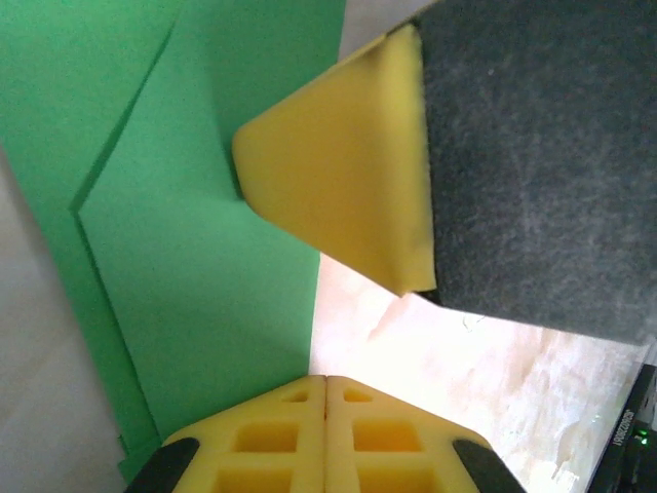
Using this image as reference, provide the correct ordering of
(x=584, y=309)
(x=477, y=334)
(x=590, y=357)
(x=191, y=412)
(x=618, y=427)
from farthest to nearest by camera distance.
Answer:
(x=618, y=427), (x=590, y=357), (x=477, y=334), (x=191, y=412), (x=584, y=309)

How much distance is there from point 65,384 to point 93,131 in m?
0.039

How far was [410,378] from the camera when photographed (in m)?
0.123

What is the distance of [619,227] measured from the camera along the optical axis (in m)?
0.048

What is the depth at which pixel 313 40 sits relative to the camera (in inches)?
3.31

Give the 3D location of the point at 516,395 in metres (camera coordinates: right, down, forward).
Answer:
(0.088, 0.066, 0.181)

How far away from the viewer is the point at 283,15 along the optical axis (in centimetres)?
7.9

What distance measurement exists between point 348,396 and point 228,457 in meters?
0.030

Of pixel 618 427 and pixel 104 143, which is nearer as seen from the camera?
pixel 104 143

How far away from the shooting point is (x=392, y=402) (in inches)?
3.04

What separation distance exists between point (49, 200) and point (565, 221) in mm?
69

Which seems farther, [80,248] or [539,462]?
[539,462]

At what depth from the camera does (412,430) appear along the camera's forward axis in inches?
2.74

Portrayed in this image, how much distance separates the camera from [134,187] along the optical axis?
0.211 feet

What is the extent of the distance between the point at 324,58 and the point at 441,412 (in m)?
0.117

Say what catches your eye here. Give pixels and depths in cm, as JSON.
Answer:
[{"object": "paper", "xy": [226, 267], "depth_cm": 7.7}]

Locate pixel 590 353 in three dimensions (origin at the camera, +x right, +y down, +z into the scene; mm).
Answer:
(172, 66, 255)

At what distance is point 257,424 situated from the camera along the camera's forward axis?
0.072 metres
